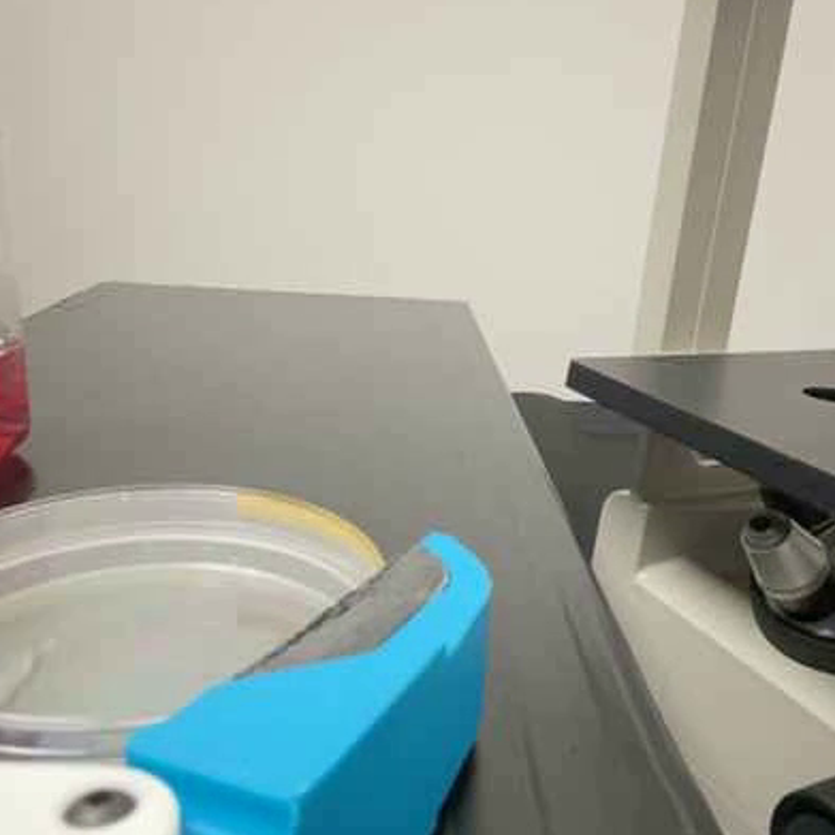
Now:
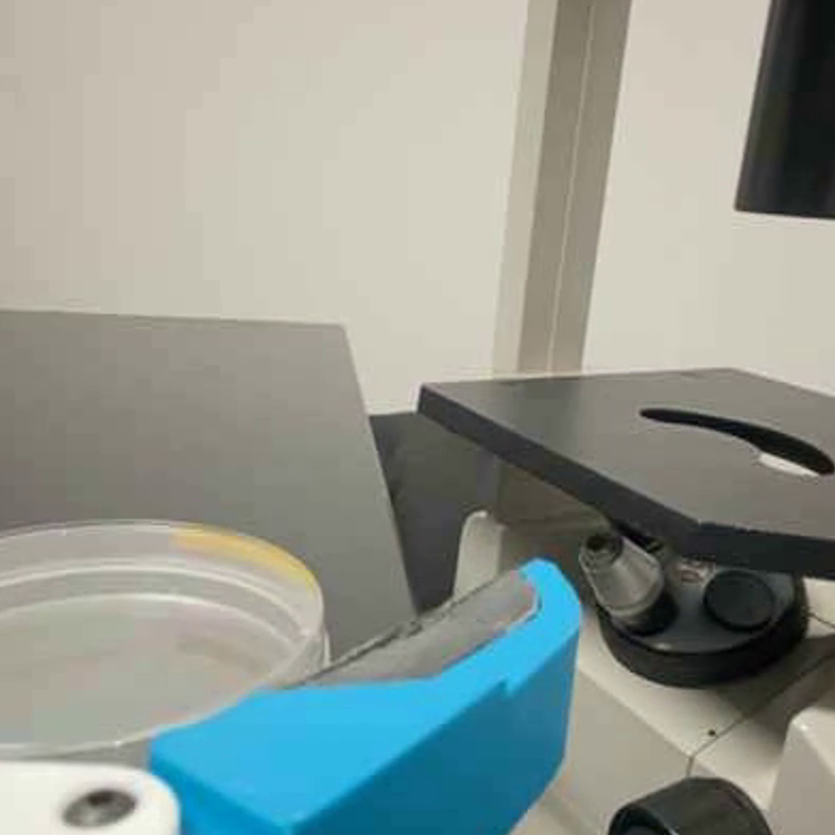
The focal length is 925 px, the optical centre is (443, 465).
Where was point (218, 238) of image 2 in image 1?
[334, 216]
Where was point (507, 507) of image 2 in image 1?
[651, 486]
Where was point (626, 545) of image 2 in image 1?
[793, 526]
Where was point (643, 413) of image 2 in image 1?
[807, 391]
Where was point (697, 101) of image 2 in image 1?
[829, 71]
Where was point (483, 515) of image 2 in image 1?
[626, 494]
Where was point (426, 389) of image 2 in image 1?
[574, 363]
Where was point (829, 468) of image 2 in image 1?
out of view
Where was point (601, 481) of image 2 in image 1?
[777, 458]
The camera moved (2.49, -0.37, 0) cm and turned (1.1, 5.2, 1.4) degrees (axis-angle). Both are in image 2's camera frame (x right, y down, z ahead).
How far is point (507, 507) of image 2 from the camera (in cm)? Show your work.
Same point in image 1: (651, 486)
Lens distortion: small
Without the rotation = (651, 486) rotated by (-1.1, -5.2, -1.4) degrees = (565, 499)
Parallax in x = 565 - 507 = 58 px
Pixels from centre = 565 - 443 = 122 px
Depth = (focal length · move right - pixels from centre · move ahead) / parallax = (925 · 2.49 - 122 · 0) / 58 = (2303.25 - 0) / 58 = 2303.25 / 58 = 39.7 cm
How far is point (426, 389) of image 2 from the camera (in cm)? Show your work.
Same point in image 1: (574, 363)
Lens distortion: small
Without the rotation = (574, 363) rotated by (-1.1, -5.2, -1.4) degrees = (487, 380)
Parallax in x = 487 - 426 = 61 px
Pixels from centre = 487 - 443 = 44 px
Depth = (focal length · move right - pixels from centre · move ahead) / parallax = (925 · 2.49 - 44 · 0) / 61 = (2303.25 - 0) / 61 = 2303.25 / 61 = 37.8 cm
